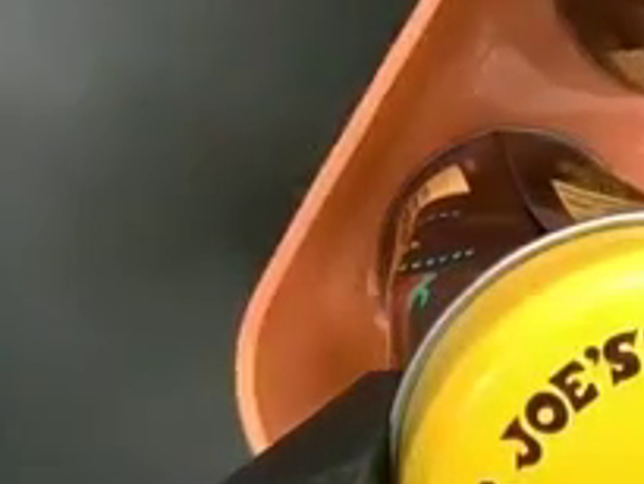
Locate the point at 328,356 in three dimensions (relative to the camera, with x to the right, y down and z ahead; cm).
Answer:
(0.2, 1.8, 16.5)

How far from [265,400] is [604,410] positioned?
3.17 inches

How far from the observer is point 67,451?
0.720 ft

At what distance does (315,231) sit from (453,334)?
6.6 cm

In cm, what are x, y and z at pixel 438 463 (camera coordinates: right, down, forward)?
(0.9, 1.7, 8.1)

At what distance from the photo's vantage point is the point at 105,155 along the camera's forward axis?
0.209 meters

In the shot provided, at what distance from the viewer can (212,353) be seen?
214 millimetres

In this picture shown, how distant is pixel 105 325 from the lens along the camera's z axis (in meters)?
0.215

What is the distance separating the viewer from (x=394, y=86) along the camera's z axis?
0.479 feet

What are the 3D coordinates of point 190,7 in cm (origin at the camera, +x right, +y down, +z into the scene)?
(-2.3, -4.4, 20.4)

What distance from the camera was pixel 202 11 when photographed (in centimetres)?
20.4

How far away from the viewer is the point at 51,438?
219 millimetres

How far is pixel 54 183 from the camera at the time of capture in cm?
21.1

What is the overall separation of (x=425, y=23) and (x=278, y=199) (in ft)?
0.241

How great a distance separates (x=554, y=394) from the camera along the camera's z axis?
7.9 centimetres
